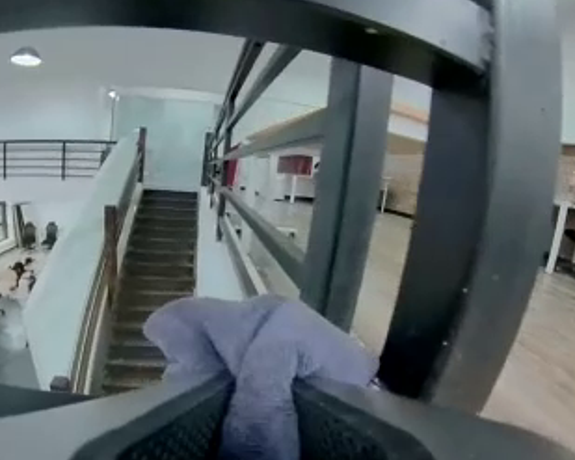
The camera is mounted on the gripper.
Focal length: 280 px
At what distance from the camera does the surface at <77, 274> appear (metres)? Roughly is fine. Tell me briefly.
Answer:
It's roughly 2.7 m from the lens.
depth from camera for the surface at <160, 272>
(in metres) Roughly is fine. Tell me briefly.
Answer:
It's roughly 4.4 m from the lens.
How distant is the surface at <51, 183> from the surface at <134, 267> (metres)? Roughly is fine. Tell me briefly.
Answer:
Looks like 3.3 m.
